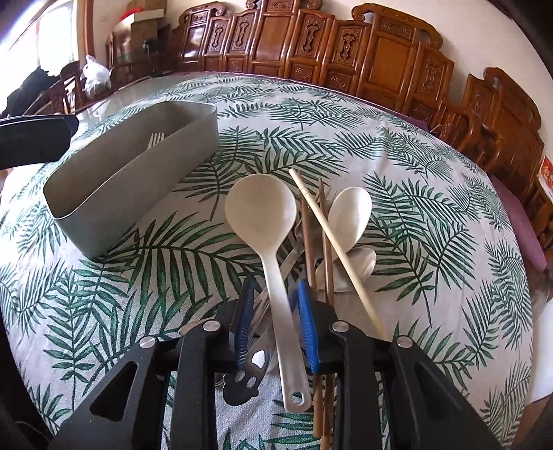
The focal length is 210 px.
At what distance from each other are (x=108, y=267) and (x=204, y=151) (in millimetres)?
154

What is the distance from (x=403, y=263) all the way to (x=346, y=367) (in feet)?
0.45

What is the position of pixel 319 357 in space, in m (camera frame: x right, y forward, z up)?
(0.015, 0.063, -0.043)

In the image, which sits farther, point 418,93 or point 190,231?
point 418,93

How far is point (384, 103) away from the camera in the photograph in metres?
0.85

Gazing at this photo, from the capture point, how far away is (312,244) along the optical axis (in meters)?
0.15

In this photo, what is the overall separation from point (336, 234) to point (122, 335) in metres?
0.17

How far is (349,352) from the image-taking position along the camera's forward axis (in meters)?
0.06

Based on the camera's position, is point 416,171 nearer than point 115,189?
No

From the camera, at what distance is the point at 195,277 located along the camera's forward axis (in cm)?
13.9

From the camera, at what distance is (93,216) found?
0.12 metres

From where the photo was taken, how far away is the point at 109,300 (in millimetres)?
117

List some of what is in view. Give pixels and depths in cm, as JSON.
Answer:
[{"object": "pale chopstick", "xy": [332, 239], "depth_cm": 14.0}, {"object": "large white spoon", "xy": [260, 208], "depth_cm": 15.9}, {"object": "smaller white spoon", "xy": [353, 215], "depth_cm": 15.7}]

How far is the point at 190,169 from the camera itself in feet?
0.67

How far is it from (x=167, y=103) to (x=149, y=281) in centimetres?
23.9

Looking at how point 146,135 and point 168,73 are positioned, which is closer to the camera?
point 146,135

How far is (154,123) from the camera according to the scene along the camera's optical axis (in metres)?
0.23

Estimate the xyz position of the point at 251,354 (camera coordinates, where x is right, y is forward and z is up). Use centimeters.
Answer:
(-1.4, 10.9, -7.1)
